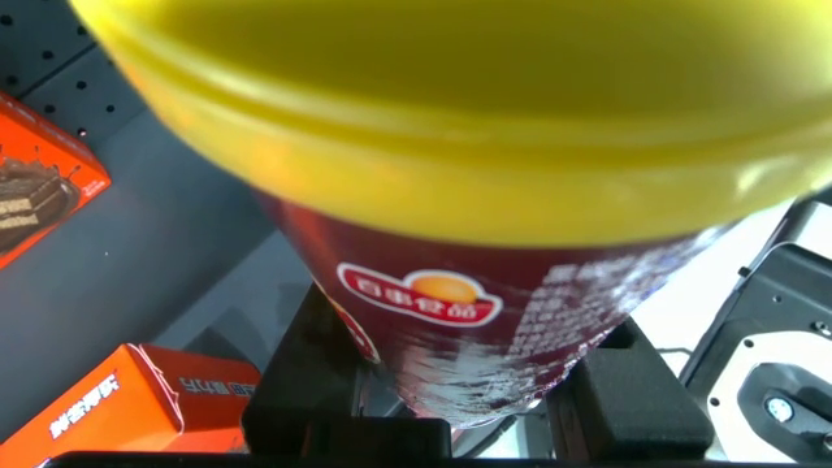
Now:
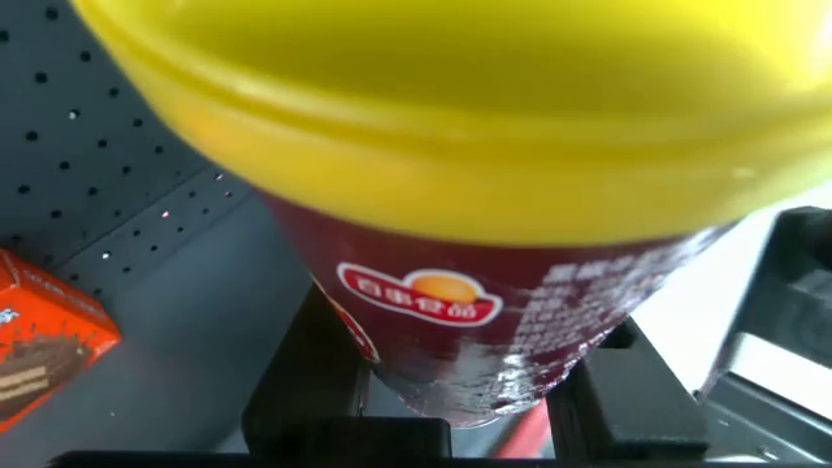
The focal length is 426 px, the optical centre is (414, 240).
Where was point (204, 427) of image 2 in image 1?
[199, 268]
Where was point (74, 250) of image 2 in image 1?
[42, 74]
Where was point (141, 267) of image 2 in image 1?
[125, 108]
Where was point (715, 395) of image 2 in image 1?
[767, 271]
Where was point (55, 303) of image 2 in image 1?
[21, 124]
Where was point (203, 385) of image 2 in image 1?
[196, 228]
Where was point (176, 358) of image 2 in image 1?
[167, 201]
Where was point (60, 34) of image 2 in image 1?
out of view
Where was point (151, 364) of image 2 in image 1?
[142, 207]
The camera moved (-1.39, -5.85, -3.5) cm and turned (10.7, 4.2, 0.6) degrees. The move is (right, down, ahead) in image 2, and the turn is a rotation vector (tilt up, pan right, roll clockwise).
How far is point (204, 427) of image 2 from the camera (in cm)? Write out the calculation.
Match in image 1: (199, 268)
Lens distortion: small
Without the rotation = (199, 268) rotated by (-10.7, -4.2, -0.6) degrees = (151, 355)
Shift in y = 355 − 427 = -72 px
Pixels from centre = 355 − 240 = 115 px
Depth = (focal length × move down − pixels from centre × move ahead) ÷ shift = (426 × (-5.85) − 115 × (-3.5)) ÷ (-72) = (-2492.1 − (-402.5)) ÷ (-72) = -2089.6 ÷ (-72) = 29.0 cm
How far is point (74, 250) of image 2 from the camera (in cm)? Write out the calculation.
Match in image 1: (42, 74)
Lens distortion: small
Without the rotation = (42, 74) rotated by (-10.7, -4.2, -0.6) degrees = (4, 156)
Shift in y = 156 − 250 = -94 px
Pixels from centre = 156 − 240 = -84 px
Depth = (focal length × move down − pixels from centre × move ahead) ÷ shift = (426 × (-5.85) − (-84) × (-3.5)) ÷ (-94) = (-2492.1 − 294) ÷ (-94) = -2786.1 ÷ (-94) = 29.6 cm
